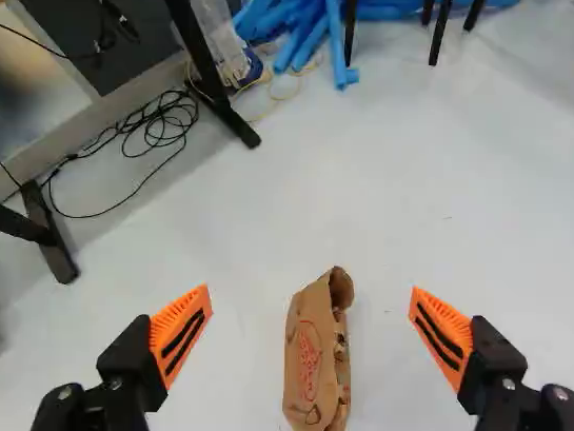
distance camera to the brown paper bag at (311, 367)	53.4 centimetres
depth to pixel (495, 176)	93.0 centimetres
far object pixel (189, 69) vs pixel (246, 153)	pixel (189, 69)
